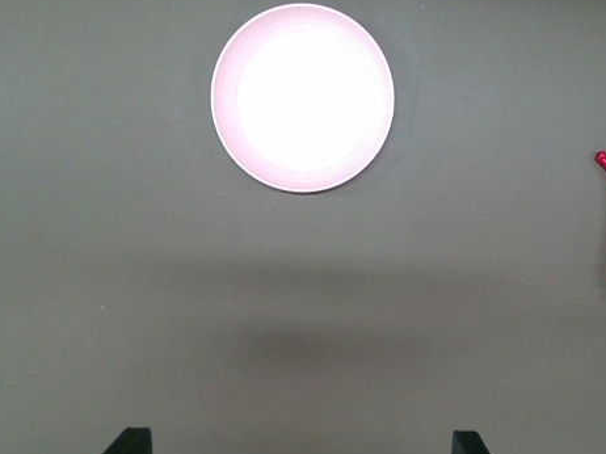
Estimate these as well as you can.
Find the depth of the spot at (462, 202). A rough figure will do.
58 cm.
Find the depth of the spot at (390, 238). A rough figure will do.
59 cm.
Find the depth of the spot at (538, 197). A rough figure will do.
57 cm.
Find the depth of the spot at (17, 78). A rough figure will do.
60 cm.
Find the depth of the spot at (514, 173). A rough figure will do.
57 cm.
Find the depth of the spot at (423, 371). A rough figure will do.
60 cm.
